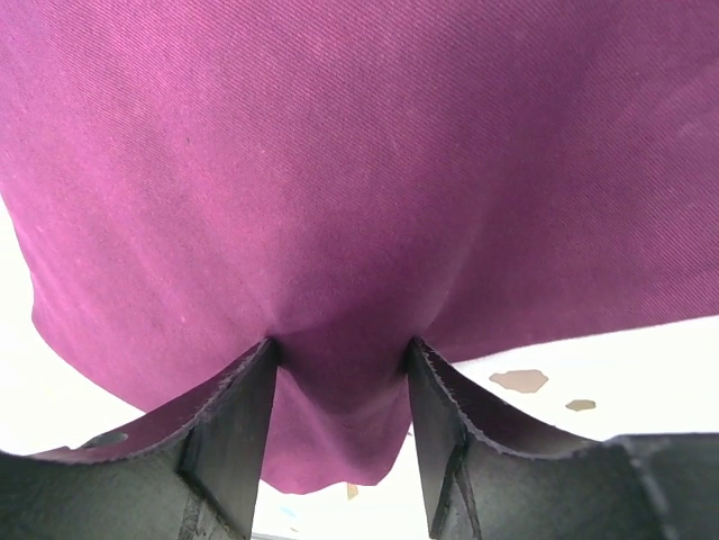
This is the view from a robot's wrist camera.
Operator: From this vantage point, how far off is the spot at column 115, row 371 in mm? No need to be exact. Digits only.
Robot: 190
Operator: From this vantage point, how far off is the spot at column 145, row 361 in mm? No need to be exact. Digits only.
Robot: 177
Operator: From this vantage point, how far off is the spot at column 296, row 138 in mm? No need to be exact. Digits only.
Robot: 103
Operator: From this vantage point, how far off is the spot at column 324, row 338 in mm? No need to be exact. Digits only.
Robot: 134
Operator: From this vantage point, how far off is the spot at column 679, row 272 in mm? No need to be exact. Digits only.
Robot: 120
